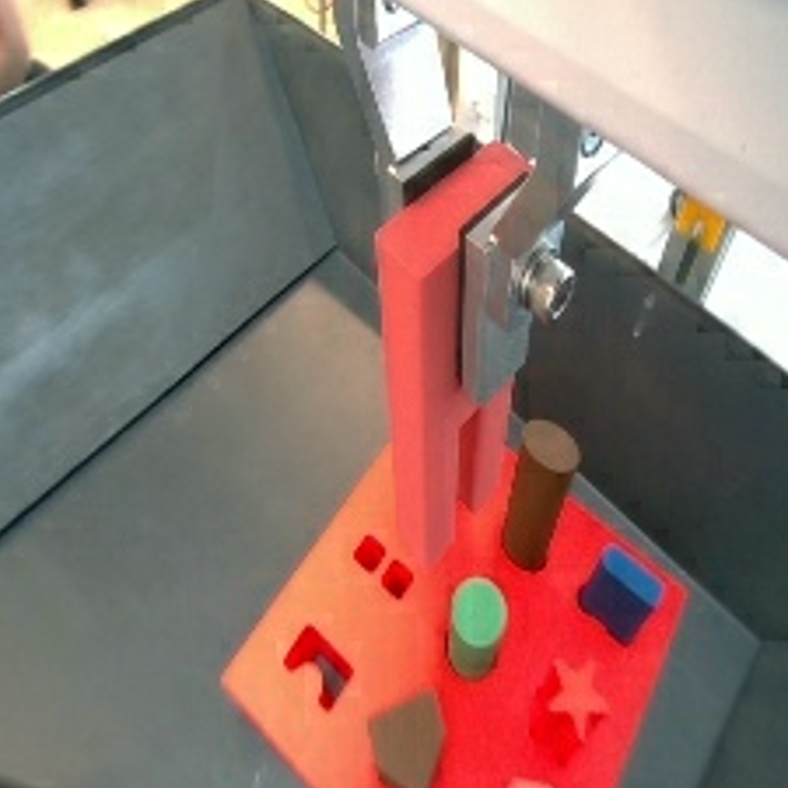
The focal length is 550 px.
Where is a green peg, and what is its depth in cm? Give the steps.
Pixel: (478, 625)
Endpoints: (450, 630), (506, 630)
Span in the image = 506 - 450 = 56 px
Actual span: about 3.3 cm
Distance = focal length * actual span / span in the image = 550 * 3.3 / 56 = 32.4 cm
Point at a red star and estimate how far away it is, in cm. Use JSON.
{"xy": [576, 698], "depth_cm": 30.6}
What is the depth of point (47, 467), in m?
0.460
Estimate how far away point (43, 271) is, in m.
0.450
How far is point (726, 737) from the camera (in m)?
0.391
